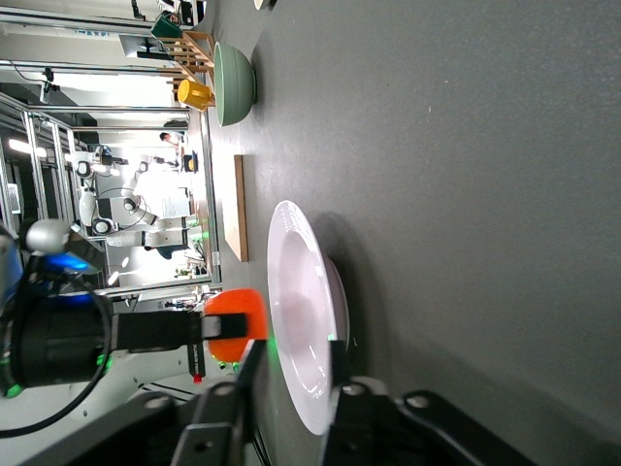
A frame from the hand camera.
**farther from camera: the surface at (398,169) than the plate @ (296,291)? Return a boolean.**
false

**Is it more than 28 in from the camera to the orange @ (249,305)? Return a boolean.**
false

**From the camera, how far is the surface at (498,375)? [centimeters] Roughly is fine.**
That's 17 cm.

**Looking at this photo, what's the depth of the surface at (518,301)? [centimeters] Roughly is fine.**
16 cm.

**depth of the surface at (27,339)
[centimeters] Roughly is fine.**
It's 32 cm away.

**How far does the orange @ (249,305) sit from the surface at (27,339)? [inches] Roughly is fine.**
I'd say 7 in.

